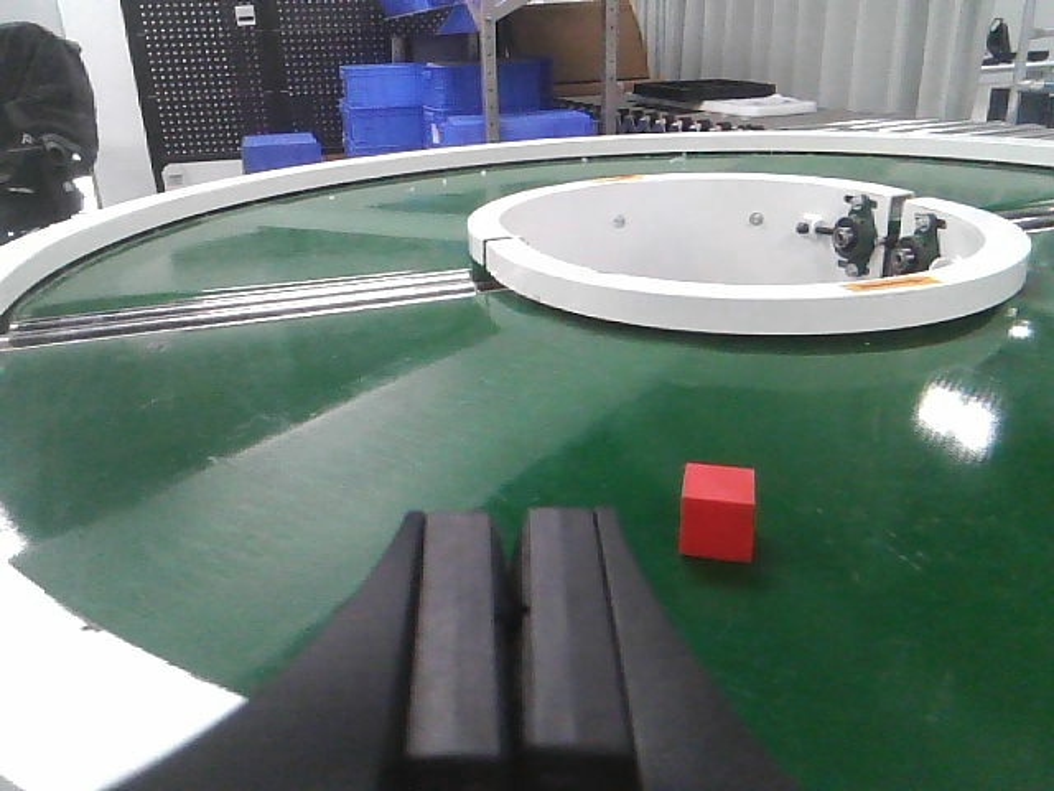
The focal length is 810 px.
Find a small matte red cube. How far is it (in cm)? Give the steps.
Pixel: (718, 493)
Edge pixels: (715, 558), (721, 466)
Apparent span = √((721 - 715)² + (558 - 466)²) = 92 px
True span ≈ 4.7 cm
Distance from the camera = focal length · true span / apparent span = 810 · 4.7 / 92 = 41.4 cm
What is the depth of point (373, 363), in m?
0.674
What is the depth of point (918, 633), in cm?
35.5
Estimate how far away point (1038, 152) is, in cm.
138.9
